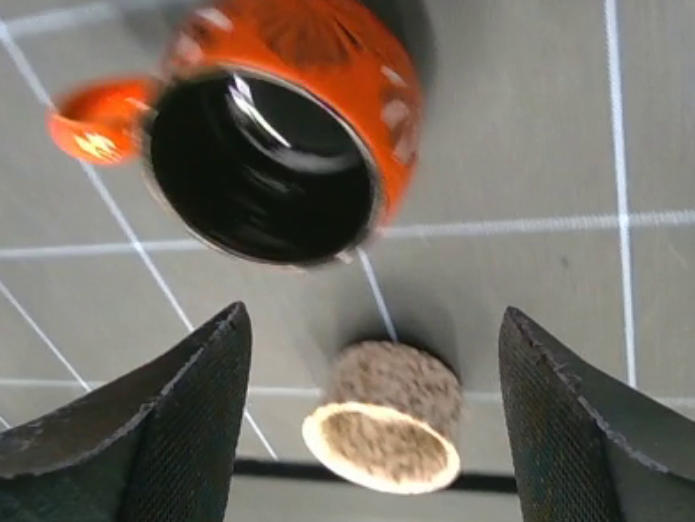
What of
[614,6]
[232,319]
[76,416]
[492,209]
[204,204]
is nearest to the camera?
[76,416]

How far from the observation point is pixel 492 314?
296 millimetres

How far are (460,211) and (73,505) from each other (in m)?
0.21

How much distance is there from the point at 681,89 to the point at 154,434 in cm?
18.8

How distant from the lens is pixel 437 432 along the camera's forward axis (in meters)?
0.30

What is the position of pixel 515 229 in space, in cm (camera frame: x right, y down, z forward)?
(6.4, -1.2, 26.1)

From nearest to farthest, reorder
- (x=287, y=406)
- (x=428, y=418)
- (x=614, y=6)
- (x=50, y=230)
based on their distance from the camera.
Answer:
(x=614, y=6) → (x=428, y=418) → (x=50, y=230) → (x=287, y=406)

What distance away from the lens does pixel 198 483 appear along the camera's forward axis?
10.8cm

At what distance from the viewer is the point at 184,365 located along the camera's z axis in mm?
108

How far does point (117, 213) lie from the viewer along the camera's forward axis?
31.5cm

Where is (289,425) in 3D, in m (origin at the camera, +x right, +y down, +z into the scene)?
(-0.033, 0.095, 0.407)

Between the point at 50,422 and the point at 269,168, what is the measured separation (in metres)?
0.16

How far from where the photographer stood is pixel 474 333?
1.012 ft

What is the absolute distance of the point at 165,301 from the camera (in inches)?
13.89

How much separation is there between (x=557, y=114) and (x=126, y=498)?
0.19 meters

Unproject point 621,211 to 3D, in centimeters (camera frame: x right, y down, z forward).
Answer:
(9.8, -1.8, 24.2)

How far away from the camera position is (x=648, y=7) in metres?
0.19

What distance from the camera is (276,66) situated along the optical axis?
172mm

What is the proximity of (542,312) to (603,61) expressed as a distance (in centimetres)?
11.7

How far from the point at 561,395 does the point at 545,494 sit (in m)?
0.02

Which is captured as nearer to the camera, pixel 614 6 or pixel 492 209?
pixel 614 6

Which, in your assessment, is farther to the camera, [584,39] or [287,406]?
[287,406]

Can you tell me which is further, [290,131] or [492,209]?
[492,209]
